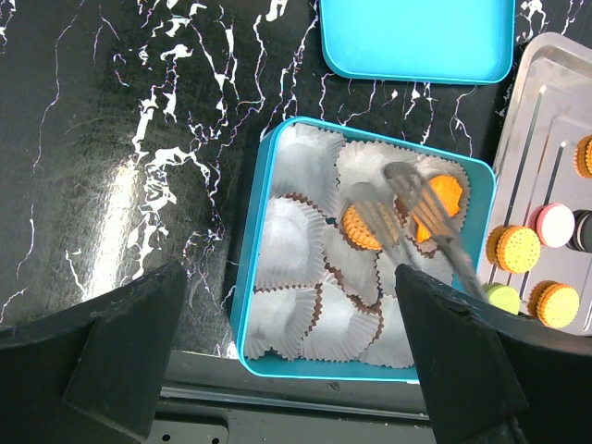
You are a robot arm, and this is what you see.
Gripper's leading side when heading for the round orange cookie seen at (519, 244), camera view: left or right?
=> right
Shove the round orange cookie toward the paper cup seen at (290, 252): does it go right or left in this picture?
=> left
